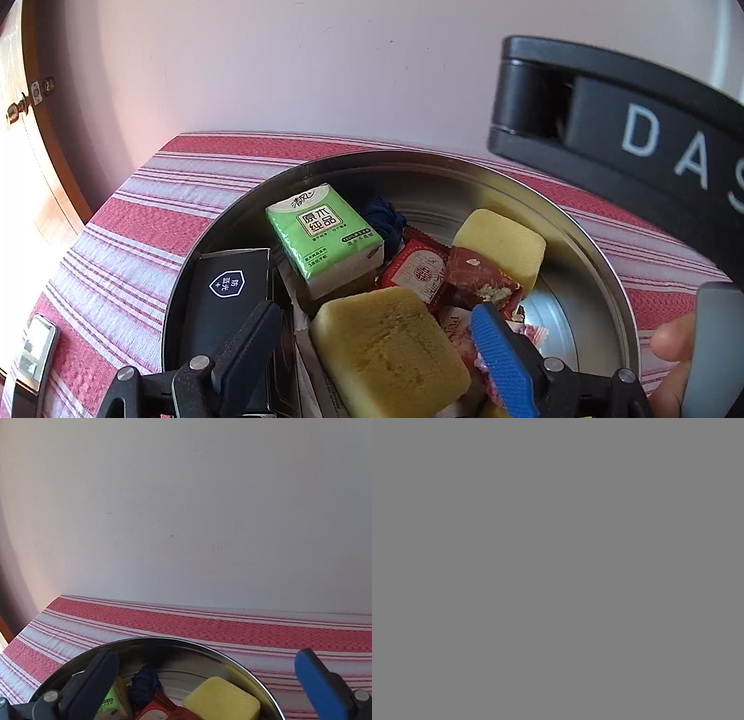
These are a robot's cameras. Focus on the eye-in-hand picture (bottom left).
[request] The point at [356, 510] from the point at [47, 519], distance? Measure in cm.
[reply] Estimated: 60.3 centimetres.
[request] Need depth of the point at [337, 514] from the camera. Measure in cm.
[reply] Roughly 24.6 centimetres from the viewpoint.
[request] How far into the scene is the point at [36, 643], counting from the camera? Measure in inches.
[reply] The depth is 13.9 inches.
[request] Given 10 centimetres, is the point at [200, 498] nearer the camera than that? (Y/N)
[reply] N
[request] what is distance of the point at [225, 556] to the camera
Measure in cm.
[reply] Maybe 33.6 centimetres.
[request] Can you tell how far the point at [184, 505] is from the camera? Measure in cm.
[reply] It's roughly 32.0 centimetres from the lens.
